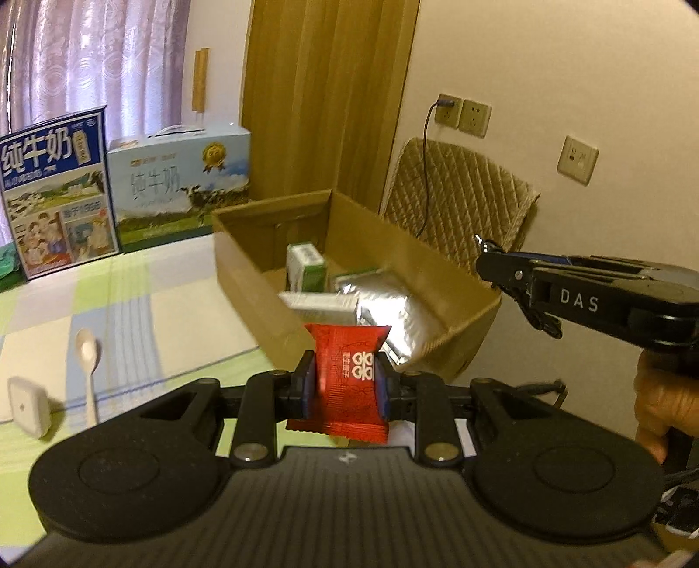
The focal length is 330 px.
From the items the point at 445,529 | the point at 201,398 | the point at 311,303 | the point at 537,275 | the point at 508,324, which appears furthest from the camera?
the point at 508,324

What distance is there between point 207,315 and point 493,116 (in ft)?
2.554

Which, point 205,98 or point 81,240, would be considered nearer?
point 81,240

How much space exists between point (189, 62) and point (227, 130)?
807 millimetres

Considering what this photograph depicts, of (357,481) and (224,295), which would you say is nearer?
(357,481)

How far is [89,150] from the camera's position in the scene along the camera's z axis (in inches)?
15.08

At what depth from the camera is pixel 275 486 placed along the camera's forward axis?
5.0cm

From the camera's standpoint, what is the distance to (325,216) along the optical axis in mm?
558

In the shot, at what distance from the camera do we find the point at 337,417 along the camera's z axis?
0.436 feet

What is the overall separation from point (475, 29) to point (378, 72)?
1.012 feet

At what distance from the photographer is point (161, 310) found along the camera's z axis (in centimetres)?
42.9

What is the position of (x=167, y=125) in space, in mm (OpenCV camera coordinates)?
(-795, -681, 1170)

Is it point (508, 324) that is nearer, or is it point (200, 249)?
point (200, 249)

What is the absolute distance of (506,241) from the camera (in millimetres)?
691

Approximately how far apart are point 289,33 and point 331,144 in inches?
13.23

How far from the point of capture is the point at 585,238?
595 mm

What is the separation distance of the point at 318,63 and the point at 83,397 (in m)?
0.824

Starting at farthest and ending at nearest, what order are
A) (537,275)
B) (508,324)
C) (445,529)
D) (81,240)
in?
(508,324), (81,240), (537,275), (445,529)

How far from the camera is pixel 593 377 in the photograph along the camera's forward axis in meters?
0.635

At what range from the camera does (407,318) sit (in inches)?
16.47

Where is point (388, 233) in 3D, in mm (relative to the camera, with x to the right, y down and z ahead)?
(58, -67, 466)

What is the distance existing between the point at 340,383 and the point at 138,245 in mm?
573

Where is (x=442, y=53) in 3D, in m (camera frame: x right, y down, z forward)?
(0.269, -0.638, 0.732)
